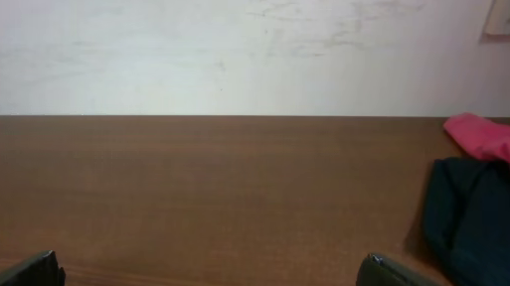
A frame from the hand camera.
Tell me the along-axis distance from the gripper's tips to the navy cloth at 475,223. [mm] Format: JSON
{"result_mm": 174}
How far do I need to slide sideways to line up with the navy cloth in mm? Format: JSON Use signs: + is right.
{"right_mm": 249}
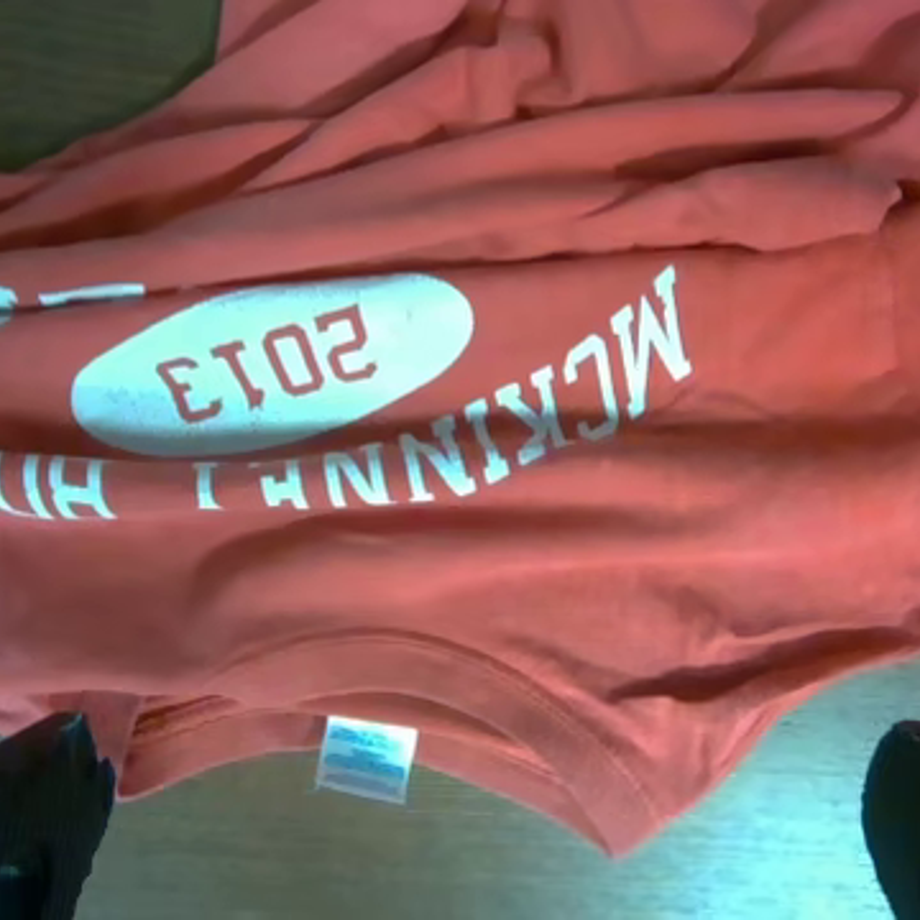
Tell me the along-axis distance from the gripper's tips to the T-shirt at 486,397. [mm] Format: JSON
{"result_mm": 210}
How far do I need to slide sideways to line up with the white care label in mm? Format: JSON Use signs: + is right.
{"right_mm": -44}
